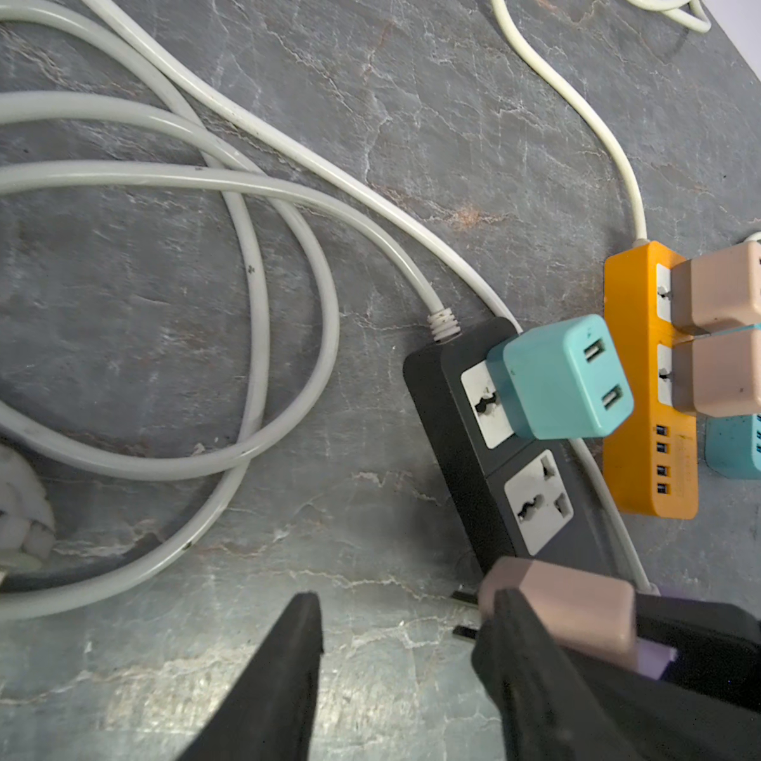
1. To put the pink plug @ <560, 609> at the image centre by turning the camera, should the camera turn left or right?
right
2. If the camera pans right, does the pink plug @ <560, 609> leave the frame later or earlier than whatever is at the centre right now?
later
